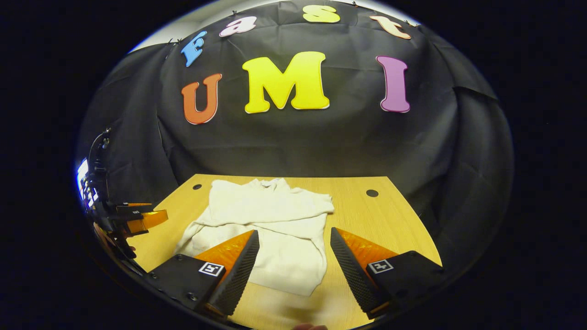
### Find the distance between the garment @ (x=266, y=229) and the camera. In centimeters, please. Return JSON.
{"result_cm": 38.3}

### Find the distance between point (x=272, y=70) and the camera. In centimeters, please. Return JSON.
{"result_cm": 48.0}

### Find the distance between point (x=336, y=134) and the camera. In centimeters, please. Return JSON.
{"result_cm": 57.8}

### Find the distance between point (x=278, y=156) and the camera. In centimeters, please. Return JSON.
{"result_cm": 67.5}

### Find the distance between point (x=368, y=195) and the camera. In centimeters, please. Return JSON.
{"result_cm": 51.4}

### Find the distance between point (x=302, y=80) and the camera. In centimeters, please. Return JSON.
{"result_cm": 48.7}

